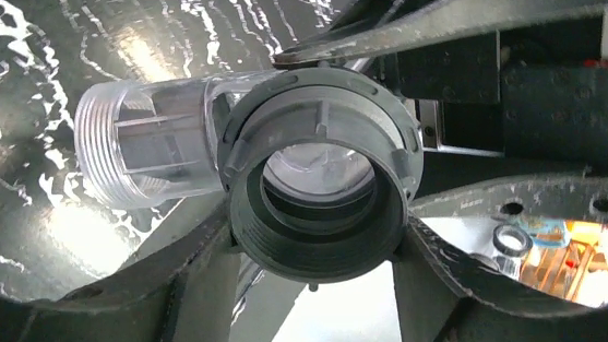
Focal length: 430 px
To be in line with the grey fitting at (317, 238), the fingertips should slide 0.1 centimeters to the right.
